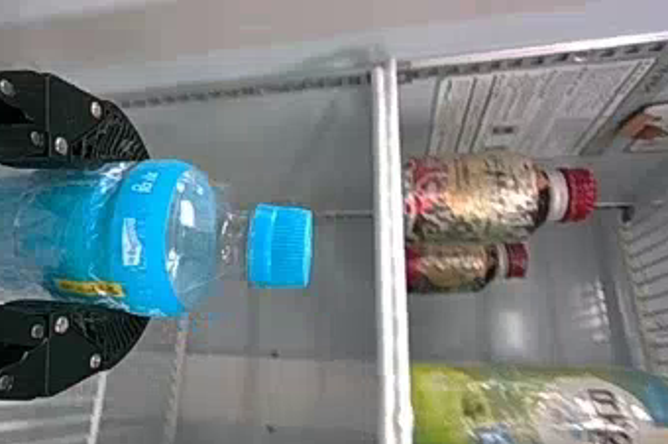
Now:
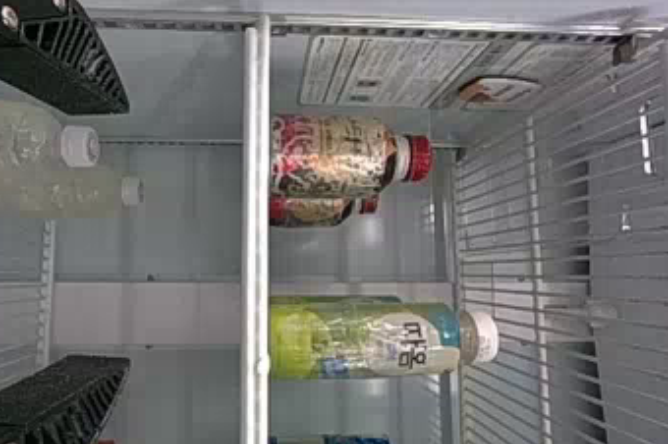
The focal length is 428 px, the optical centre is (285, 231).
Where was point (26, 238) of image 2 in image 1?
hidden
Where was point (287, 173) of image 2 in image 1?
[421, 213]
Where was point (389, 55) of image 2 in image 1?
[527, 93]
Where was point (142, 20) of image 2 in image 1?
[273, 85]
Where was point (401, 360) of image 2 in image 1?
[593, 442]
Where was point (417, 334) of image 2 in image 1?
[612, 407]
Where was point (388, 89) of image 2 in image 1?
[527, 135]
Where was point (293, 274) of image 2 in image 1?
[432, 356]
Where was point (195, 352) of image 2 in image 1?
[320, 440]
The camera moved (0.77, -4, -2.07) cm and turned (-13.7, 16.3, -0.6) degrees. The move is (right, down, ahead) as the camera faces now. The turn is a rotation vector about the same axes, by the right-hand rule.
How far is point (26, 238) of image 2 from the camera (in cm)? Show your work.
Match in image 1: hidden, so can't triangulate
Depth by eye ≈ 54.0 cm
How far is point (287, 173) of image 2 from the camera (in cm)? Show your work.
Match in image 1: (421, 213)
Lens distortion: small
Without the rotation = (421, 213) rotated by (13.7, -16.3, 0.6) degrees = (298, 111)
Disparity in y = 111 - 173 = -62 px
Pixels from centre = 111 - 231 = -120 px
Depth = (focal length * move down - pixels from centre * move ahead) / disparity = (428 * (-4) - (-120) * (-2.07)) / (-62) = (-1712 - 248.4) / (-62) = -1960.4 / (-62) = 31.6 cm
